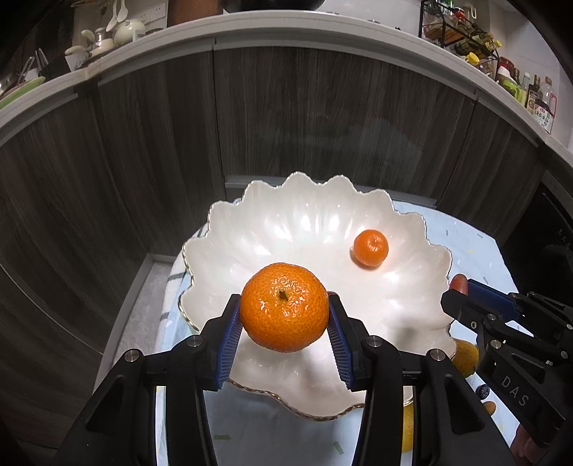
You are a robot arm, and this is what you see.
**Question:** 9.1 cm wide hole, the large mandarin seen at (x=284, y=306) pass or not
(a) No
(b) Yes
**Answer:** b

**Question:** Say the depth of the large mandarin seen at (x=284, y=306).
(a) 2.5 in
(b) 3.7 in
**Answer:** b

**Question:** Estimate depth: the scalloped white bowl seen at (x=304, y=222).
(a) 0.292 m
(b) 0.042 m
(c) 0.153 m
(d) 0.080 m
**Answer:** a

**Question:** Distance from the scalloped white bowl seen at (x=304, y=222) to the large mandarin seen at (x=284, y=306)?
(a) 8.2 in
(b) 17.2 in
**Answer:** a

